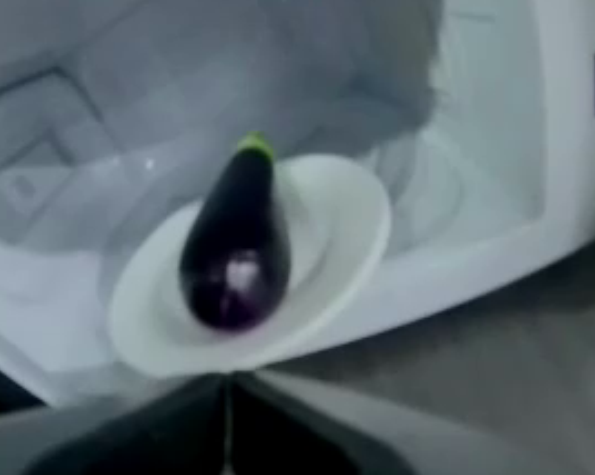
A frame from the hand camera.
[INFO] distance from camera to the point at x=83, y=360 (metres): 0.175
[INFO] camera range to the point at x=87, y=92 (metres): 0.291
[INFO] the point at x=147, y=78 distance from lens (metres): 0.298
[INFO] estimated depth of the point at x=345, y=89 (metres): 0.313
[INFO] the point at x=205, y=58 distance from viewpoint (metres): 0.298
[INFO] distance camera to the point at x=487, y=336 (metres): 0.152
